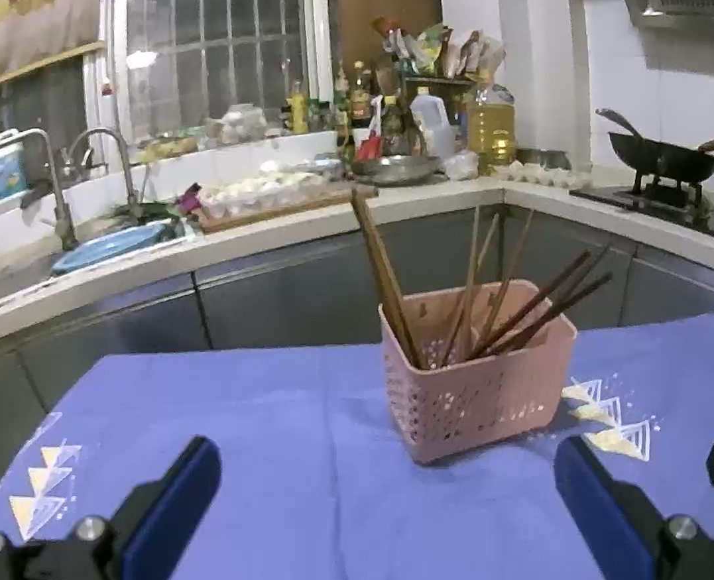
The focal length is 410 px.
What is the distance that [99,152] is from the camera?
3.321 feet

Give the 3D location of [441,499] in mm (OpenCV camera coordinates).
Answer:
(67, 169, 297)

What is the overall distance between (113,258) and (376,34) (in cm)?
117.2

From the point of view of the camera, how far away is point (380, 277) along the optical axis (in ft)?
1.185

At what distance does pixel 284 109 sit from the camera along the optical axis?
1.252 metres

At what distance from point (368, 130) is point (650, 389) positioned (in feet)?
3.700

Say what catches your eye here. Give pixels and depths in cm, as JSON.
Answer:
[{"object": "blue tablecloth", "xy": [261, 417], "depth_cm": 41.0}, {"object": "pink basket", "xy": [480, 392], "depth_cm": 31.2}]

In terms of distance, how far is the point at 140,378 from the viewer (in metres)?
0.492

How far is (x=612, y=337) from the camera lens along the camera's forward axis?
1.651 ft

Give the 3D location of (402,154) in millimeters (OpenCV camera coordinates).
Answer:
(134, -423, 1217)

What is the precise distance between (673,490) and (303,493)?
336 millimetres

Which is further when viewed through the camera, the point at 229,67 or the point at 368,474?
the point at 229,67

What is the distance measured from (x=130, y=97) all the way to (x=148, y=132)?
0.147 m

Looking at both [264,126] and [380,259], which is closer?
[380,259]

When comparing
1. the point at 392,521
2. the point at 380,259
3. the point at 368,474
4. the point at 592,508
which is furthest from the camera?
the point at 380,259

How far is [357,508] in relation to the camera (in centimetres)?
29.5

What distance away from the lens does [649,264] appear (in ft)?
2.142

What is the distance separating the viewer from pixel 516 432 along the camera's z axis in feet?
1.143
